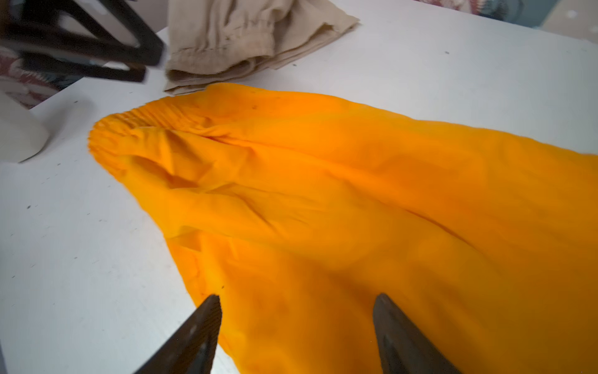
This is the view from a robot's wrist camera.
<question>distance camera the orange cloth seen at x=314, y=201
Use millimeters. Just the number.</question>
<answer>166</answer>
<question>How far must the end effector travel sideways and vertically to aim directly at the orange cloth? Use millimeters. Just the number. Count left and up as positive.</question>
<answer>[-15, 1]</answer>
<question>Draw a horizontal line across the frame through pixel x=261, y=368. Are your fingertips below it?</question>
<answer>no</answer>
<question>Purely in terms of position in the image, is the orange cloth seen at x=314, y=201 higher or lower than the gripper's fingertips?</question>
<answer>higher</answer>
